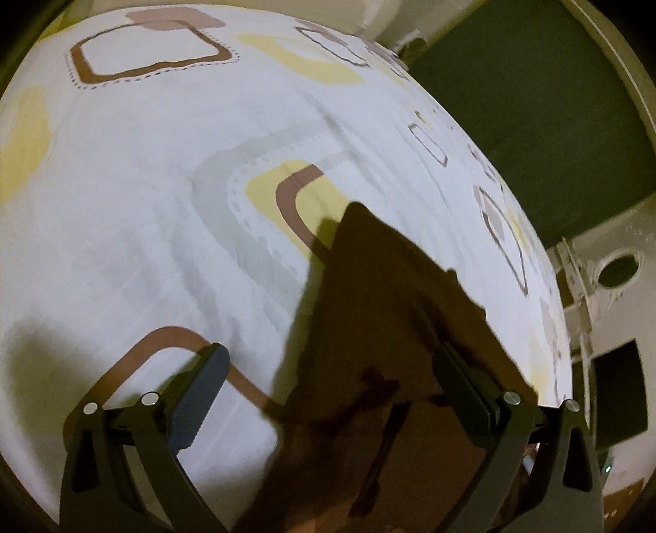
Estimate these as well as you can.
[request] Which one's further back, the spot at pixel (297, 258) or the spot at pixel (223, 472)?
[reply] the spot at pixel (297, 258)
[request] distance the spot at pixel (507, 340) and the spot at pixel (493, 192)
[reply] 54.3 cm
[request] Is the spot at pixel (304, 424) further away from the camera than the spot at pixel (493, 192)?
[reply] no
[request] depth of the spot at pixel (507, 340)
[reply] 26.7 cm
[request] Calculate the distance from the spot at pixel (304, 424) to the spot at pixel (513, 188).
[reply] 275.8 cm
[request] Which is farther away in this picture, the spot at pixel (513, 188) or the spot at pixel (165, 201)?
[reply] the spot at pixel (513, 188)
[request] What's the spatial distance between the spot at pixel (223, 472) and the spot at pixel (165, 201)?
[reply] 13.4 cm
